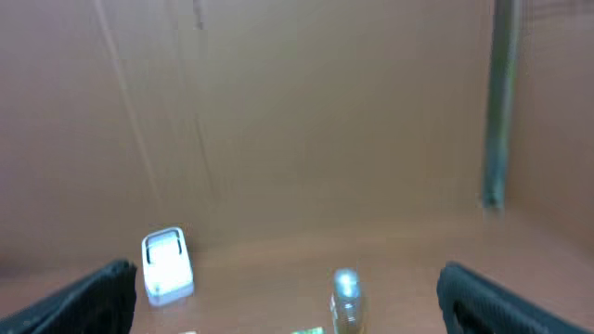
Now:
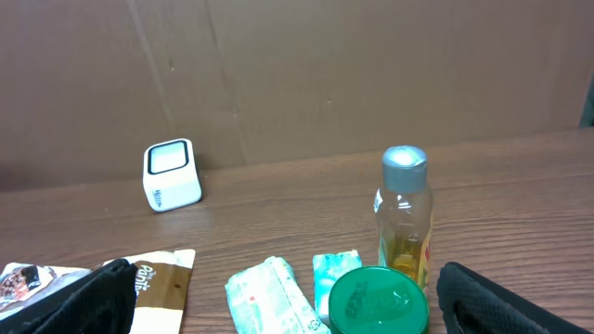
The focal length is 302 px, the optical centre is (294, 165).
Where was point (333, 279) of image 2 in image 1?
out of view
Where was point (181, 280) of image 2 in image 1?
out of view
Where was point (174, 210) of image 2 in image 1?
[170, 304]
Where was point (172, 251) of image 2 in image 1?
out of view
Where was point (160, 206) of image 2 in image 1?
[158, 301]
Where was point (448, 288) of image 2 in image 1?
on the gripper
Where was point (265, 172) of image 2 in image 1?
[247, 261]
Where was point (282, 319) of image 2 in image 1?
out of view
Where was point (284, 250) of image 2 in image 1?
out of view
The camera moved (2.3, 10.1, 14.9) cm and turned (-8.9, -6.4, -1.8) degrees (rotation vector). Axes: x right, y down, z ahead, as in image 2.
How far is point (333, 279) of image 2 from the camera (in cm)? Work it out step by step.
Match in image 1: out of view, so can't triangulate
Depth by eye ≈ 29.1 cm
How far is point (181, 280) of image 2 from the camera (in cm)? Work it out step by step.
Match in image 1: out of view, so can't triangulate
Depth by eye ≈ 35.0 cm
